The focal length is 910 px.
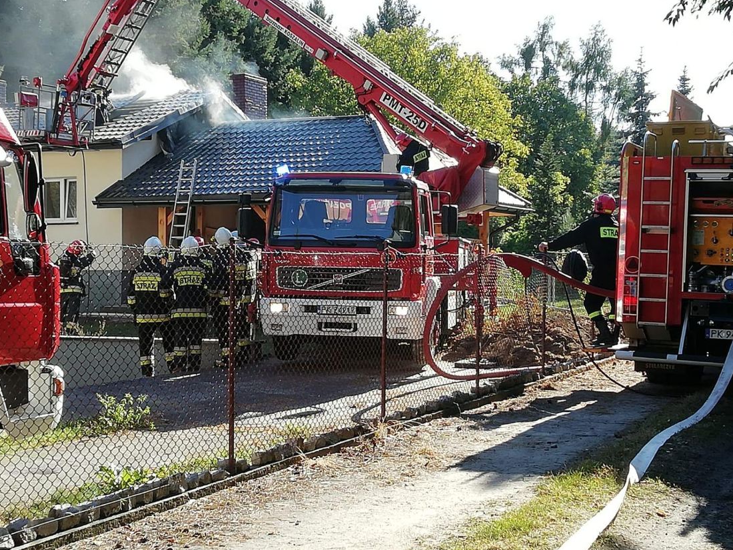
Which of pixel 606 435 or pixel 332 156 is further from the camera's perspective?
pixel 332 156

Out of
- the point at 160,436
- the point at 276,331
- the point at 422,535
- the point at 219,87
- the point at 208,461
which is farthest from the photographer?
the point at 219,87

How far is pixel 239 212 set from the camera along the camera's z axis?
38.9ft

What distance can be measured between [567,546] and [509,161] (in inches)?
1736

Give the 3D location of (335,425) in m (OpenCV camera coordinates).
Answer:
(-0.26, 1.27, 7.66)

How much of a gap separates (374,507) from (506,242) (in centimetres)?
4387

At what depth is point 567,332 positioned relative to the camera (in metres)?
13.3

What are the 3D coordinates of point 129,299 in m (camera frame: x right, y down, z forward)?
(-2.85, 0.30, 10.91)

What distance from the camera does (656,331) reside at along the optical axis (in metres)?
9.03

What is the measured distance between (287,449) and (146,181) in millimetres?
16004

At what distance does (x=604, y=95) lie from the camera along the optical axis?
6569 centimetres

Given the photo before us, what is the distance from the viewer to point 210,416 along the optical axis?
8446 mm

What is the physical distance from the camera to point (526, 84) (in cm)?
6302

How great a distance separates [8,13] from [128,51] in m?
23.8

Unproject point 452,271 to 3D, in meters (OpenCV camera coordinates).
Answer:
(1.20, -0.06, 12.76)

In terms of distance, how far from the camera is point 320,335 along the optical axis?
1103 centimetres

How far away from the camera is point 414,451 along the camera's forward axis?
711 cm

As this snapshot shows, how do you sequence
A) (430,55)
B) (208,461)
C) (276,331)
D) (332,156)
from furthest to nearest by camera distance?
(430,55), (332,156), (276,331), (208,461)

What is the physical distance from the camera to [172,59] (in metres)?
40.4

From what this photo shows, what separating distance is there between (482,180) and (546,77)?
2155 inches

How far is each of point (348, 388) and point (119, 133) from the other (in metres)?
13.6

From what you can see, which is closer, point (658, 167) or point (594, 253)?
point (658, 167)

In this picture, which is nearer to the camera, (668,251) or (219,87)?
(668,251)
